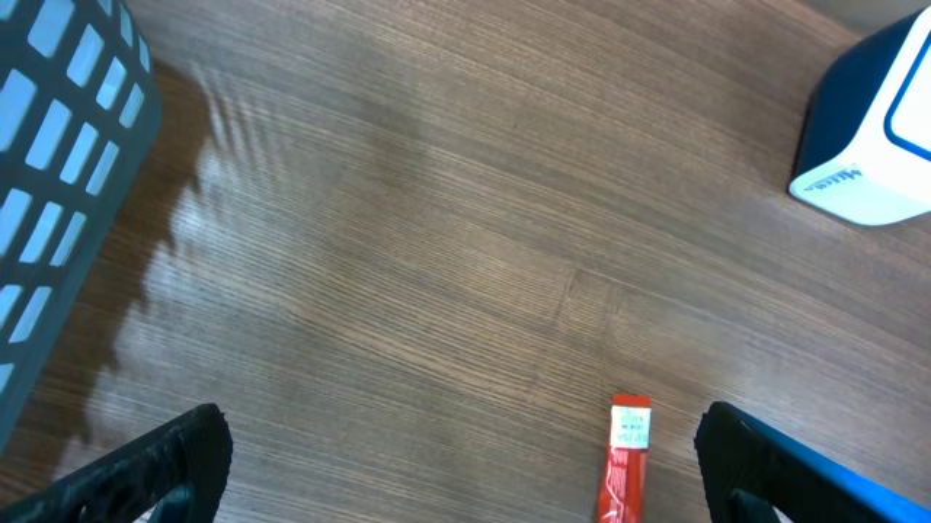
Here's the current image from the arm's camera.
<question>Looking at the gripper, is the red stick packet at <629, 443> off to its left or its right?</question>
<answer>It's right for the red stick packet at <629, 443>.</answer>
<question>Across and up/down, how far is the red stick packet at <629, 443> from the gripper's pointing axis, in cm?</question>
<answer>It's 10.7 centimeters right and 16.8 centimeters down in the gripper's frame.</answer>
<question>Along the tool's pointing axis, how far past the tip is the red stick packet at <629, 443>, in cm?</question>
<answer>15.2 centimeters from the fingertips.</answer>
